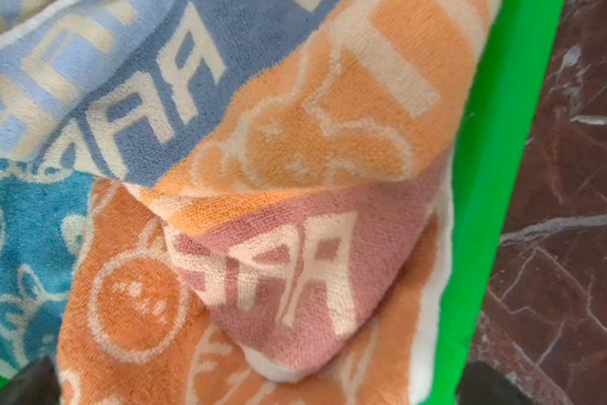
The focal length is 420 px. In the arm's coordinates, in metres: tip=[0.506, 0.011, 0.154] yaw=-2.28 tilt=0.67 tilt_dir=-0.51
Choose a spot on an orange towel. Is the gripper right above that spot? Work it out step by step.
Orange towel: at (163, 378)
Spot straight below the gripper: (274, 314)
Gap right in the image ≈ -0.054 m
Gap up in the image ≈ -0.033 m
Image right, in the arm's axes = (cos(yaw), sin(yaw)) = (cos(-2.28), sin(-2.28)) = (-0.651, -0.759)
Image up, in the arm's axes = (-sin(yaw), cos(yaw)) = (0.759, -0.651)
Move = gap right × image right + gap up × image up = -0.054 × (-0.651, -0.759) + (-0.033) × (0.759, -0.651) = (0.010, 0.062) m
Target = tip + move = (0.506, 0.011) + (0.010, 0.062) = (0.516, 0.073) m
Distance to move = √(0.010² + 0.062²) = 0.063 m
Lined up (within 0.02 m)? 0.063 ≥ 0.02, so no
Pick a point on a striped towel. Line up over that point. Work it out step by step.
Striped towel: at (252, 27)
Spot straight below the gripper: (274, 314)
Gap right in the image ≈ -0.006 m
Gap up in the image ≈ 0.104 m
Image right, in the arm's axes = (cos(yaw), sin(yaw)) = (cos(-2.28), sin(-2.28)) = (-0.651, -0.759)
Image up, in the arm's axes = (-sin(yaw), cos(yaw)) = (0.759, -0.651)
Move = gap right × image right + gap up × image up = -0.006 × (-0.651, -0.759) + 0.104 × (0.759, -0.651) = (0.083, -0.063) m
Target = tip + move = (0.506, 0.011) + (0.083, -0.063) = (0.589, -0.052) m
Distance to move = √(0.083² + (-0.063)²) = 0.104 m
Already lined up (within 0.02 m)? 0.104 ≥ 0.02, so no
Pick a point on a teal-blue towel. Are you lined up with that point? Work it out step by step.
Teal-blue towel: at (10, 258)
Spot straight below the gripper: (274, 314)
Gap right in the image ≈ -0.158 m
Gap up in the image ≈ 0.015 m
Image right, in the arm's axes = (cos(yaw), sin(yaw)) = (cos(-2.28), sin(-2.28)) = (-0.651, -0.759)
Image up, in the arm's axes = (-sin(yaw), cos(yaw)) = (0.759, -0.651)
Move = gap right × image right + gap up × image up = -0.158 × (-0.651, -0.759) + 0.015 × (0.759, -0.651) = (0.114, 0.110) m
Target = tip + move = (0.506, 0.011) + (0.114, 0.110) = (0.620, 0.121) m
Distance to move = √(0.114² + 0.110²) = 0.158 m
Lined up (within 0.02 m)? 0.158 ≥ 0.02, so no
